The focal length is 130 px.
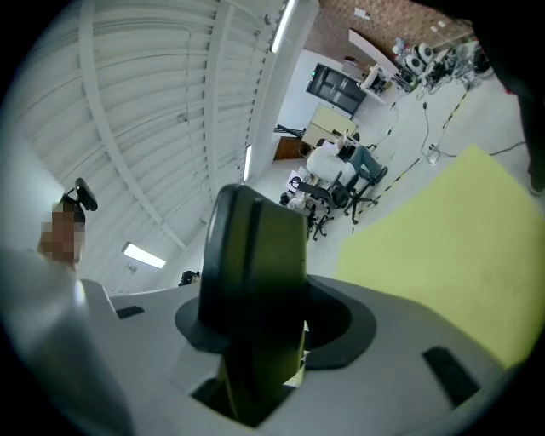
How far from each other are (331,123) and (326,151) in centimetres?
430.9

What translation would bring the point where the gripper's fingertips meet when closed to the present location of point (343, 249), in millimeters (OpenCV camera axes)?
(311, 91, 406)

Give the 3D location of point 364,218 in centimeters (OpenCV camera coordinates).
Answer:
(124.0, 3.2, 154.4)

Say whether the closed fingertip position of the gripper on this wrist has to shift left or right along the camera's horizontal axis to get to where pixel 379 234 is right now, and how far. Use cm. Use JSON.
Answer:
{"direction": "right", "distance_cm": 35.6}

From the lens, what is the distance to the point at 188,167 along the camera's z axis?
2.136 meters

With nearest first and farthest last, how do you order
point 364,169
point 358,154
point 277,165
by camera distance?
point 358,154 → point 364,169 → point 277,165

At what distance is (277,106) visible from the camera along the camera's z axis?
305.6 centimetres

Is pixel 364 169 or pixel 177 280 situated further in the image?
pixel 177 280

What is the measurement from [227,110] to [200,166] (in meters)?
1.305

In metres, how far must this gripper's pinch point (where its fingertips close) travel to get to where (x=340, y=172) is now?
1.646

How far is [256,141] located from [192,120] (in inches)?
102.75

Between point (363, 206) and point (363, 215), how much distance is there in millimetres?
173

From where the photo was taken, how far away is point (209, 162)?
2518mm

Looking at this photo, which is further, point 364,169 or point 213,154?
point 213,154

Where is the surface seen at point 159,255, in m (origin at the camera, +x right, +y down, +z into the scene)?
(-2.805, 0.980, 2.475)

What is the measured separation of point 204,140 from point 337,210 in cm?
305.9

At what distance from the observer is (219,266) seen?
0.283 ft

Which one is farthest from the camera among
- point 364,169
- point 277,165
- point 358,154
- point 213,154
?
point 277,165

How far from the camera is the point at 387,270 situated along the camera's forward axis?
0.836 feet

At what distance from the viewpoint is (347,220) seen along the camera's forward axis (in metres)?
2.002

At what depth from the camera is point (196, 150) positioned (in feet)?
6.790

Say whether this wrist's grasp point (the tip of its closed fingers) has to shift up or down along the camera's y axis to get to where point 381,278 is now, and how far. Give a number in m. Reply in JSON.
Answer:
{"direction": "down", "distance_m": 0.111}

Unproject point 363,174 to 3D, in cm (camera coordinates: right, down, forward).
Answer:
(138.9, -65.3, 172.0)

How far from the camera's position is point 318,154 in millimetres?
1635

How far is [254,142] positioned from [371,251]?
4.129m

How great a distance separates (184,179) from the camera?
2.204 metres

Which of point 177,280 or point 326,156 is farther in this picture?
point 177,280
